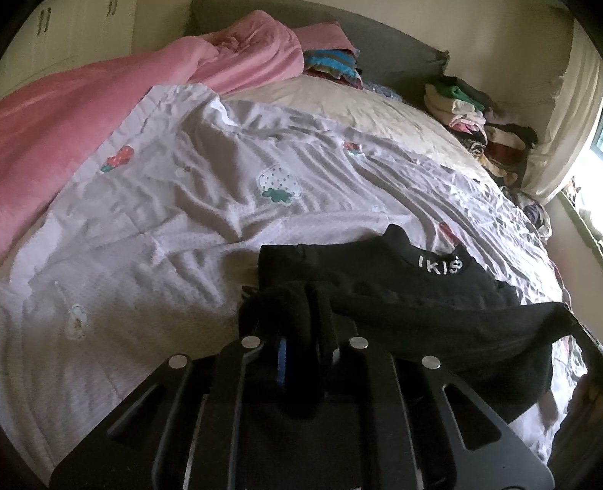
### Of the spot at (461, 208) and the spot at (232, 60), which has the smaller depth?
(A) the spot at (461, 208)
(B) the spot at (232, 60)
(A)

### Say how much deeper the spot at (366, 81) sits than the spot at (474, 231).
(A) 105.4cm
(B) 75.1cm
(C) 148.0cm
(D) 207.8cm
(A)

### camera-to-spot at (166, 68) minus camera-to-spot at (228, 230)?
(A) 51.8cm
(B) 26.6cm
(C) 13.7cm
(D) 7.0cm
(C)

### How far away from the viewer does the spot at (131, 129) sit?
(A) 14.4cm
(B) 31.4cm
(B)

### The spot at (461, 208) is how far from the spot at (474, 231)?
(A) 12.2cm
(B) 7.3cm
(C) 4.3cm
(B)

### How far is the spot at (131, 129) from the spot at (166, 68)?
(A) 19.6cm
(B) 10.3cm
(A)

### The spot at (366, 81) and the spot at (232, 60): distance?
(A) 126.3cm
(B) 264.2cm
(A)

